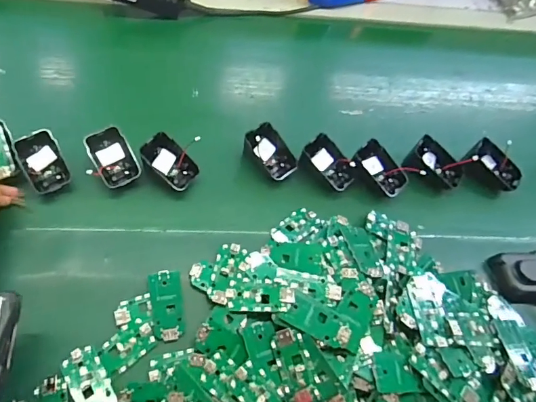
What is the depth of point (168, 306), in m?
0.41
